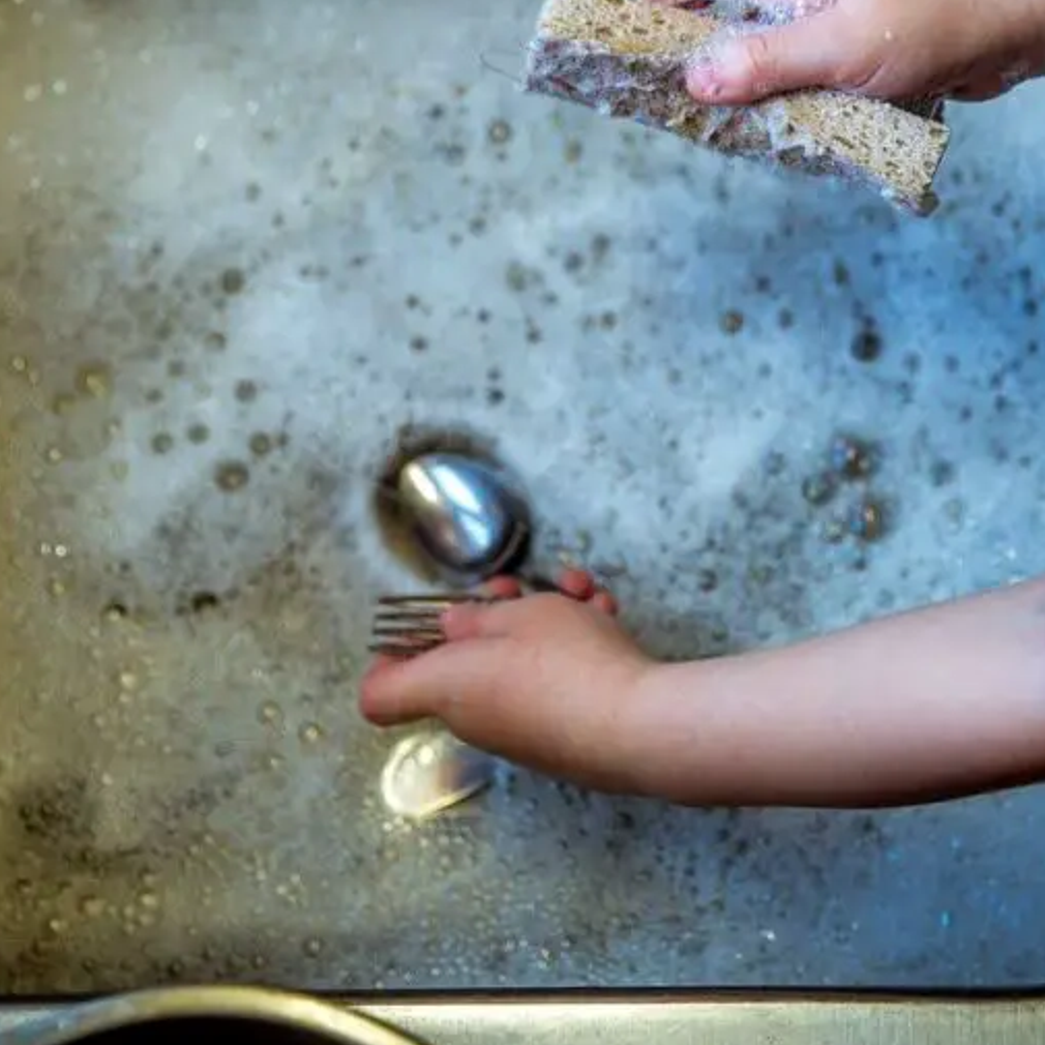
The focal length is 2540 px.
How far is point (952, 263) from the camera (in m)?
0.786
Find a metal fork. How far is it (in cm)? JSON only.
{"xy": [427, 617], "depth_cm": 75.4}
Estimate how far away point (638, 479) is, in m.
0.783
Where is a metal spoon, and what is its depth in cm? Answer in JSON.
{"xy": [462, 514], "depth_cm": 77.1}
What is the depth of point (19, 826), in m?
0.754
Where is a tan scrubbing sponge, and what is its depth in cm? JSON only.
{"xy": [774, 129], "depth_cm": 69.4}
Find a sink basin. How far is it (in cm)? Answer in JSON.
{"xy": [317, 280], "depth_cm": 80.2}
